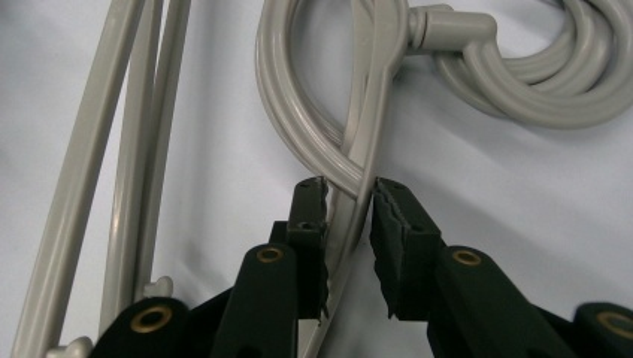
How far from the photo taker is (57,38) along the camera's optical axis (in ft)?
0.69

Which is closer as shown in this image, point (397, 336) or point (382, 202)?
point (382, 202)

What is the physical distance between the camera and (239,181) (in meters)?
0.15

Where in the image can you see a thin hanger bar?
(351, 209)

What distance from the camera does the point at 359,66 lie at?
0.11 meters

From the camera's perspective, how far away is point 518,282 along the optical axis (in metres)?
0.11

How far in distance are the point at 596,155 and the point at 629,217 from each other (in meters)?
0.02

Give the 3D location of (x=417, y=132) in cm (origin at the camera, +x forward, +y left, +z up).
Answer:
(13.5, -4.2, 2.0)

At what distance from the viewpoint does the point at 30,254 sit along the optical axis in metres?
0.18

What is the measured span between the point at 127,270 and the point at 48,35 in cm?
20.4

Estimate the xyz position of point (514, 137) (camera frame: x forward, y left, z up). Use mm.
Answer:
(125, -77, 16)

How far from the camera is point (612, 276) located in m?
0.11

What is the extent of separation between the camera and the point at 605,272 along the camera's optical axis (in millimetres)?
107

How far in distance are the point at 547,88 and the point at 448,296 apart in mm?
107

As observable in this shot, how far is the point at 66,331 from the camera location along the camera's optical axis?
0.524 feet

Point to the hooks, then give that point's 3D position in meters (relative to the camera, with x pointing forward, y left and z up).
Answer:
(523, 67), at (0.127, -0.082, 0.044)

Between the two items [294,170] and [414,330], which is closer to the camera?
[414,330]

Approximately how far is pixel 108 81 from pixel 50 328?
0.07 metres

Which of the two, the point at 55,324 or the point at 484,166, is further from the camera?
the point at 484,166
